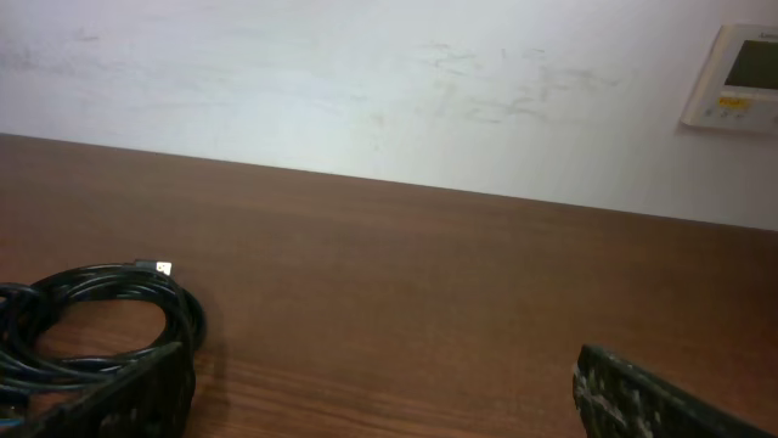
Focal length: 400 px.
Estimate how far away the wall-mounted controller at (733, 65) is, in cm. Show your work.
Physical size ≈ 12.9 cm
Edges: (729, 127), (736, 25)
Apparent size = sqrt((736 - 729)^2 + (127 - 25)^2) = 102 px
Distance from the camera = focal length * physical size / apparent size = 400 * 12.9 / 102 = 50.6 cm
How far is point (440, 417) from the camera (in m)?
0.28
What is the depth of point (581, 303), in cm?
40.2
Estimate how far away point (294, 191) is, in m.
0.58
